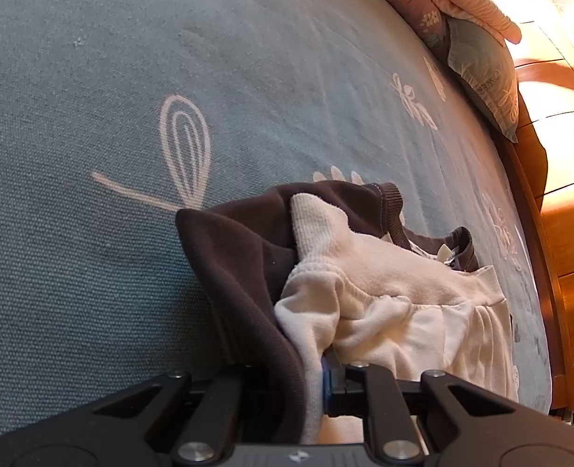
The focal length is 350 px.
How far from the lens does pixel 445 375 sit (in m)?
0.090

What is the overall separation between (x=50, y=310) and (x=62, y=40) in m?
0.118

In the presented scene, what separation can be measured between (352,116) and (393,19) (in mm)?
517

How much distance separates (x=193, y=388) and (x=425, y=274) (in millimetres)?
195

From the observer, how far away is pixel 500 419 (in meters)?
0.058

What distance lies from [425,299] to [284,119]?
0.155 metres

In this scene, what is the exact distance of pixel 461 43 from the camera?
2.485 feet

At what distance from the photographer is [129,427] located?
0.059 meters

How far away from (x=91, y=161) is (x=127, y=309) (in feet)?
0.183

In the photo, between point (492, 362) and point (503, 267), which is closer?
point (492, 362)

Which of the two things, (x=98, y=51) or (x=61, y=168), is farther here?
(x=98, y=51)

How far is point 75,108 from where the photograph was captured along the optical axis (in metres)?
0.114

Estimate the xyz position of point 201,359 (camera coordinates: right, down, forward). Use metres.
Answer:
(-0.032, 0.046, 0.120)

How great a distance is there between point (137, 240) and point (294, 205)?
8.1 centimetres

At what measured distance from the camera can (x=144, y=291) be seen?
114 mm

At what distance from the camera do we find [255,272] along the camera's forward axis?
0.446 ft

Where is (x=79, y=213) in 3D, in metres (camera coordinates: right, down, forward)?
(-0.071, -0.008, 0.105)

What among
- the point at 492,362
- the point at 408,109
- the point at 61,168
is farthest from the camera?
the point at 408,109

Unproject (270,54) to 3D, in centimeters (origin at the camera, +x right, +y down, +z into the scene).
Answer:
(-1.3, -12.9, 22.8)

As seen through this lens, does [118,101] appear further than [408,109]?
No

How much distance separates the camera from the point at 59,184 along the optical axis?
0.102 m

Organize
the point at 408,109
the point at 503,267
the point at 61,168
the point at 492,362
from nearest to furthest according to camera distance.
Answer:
the point at 61,168, the point at 492,362, the point at 408,109, the point at 503,267

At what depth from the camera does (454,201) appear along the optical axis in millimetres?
417
